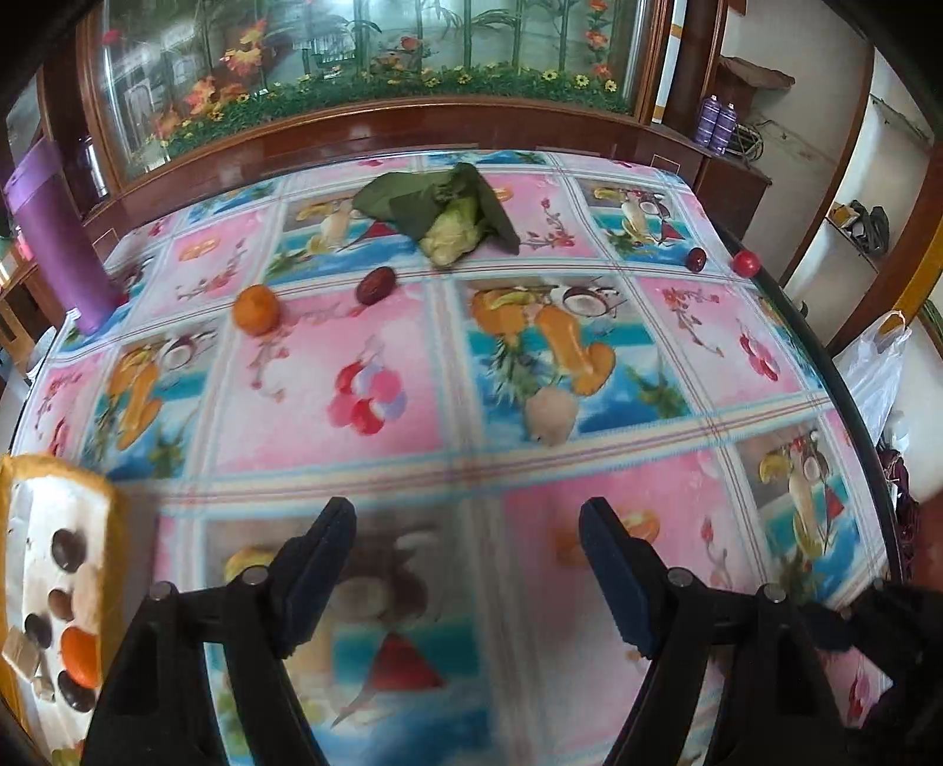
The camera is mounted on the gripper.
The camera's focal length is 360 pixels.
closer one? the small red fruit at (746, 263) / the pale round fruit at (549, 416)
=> pale round fruit
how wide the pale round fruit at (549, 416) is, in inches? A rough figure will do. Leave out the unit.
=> 1
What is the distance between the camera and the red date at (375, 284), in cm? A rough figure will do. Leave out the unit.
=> 21
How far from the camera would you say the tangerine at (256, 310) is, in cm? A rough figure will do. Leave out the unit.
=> 19
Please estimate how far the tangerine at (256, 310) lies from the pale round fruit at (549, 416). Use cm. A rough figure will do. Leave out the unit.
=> 18
